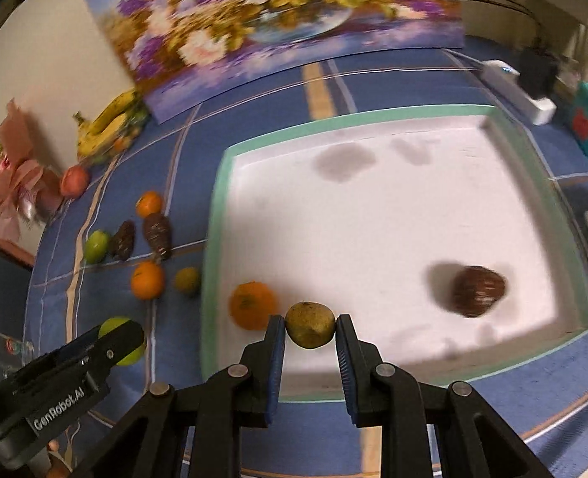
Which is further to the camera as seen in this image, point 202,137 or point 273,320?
point 202,137

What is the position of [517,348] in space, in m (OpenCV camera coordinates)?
(0.161, 0.077, 0.119)

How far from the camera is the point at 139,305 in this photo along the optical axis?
24.1 cm

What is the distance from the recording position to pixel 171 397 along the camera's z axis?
0.061 m

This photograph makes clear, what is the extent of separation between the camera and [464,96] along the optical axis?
23.2 cm

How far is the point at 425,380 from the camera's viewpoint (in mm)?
136

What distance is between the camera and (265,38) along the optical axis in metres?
0.314

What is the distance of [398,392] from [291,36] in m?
0.445

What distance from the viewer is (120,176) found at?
38.2 cm

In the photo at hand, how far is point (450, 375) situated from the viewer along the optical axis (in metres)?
0.129

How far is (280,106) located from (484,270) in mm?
292

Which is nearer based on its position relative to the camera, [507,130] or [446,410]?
[446,410]

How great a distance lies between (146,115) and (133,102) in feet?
0.181

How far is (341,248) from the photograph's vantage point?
0.644 feet

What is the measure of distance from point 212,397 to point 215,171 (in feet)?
0.871

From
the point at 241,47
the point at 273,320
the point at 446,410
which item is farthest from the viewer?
the point at 241,47

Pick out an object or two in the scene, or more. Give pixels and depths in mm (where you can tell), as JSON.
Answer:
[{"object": "white power strip", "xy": [518, 90]}, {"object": "small yellow-brown fruit", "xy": [311, 325], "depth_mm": 109}, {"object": "dark brown fruit", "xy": [478, 291], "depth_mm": 125}]

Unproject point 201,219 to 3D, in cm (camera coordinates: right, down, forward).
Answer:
(-9.9, -2.2, 26.1)
